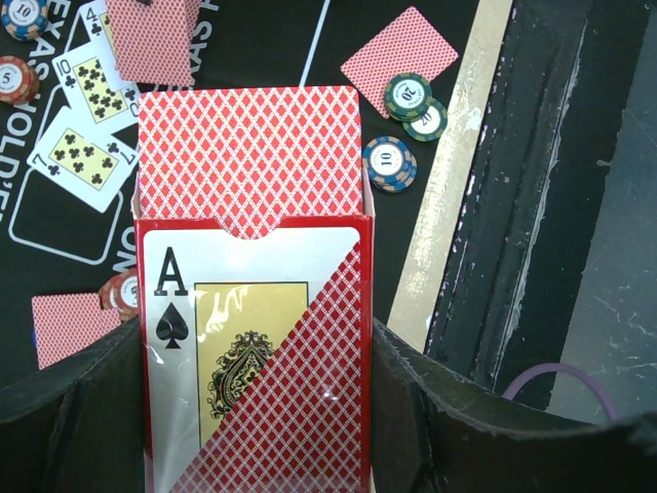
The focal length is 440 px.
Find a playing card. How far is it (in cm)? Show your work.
Position in the image: (85, 163)
Edges: (44, 133), (121, 184)
Span in pixels = √((121 - 44)² + (184 - 133)²) = 92 px
Actual span ≈ 8.6 cm
Depth = focal length × actual span / span in pixels = 440 × 8.6 / 92 = 41.1 cm
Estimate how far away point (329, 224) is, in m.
0.12
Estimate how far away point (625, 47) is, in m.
0.38
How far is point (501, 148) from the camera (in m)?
0.38
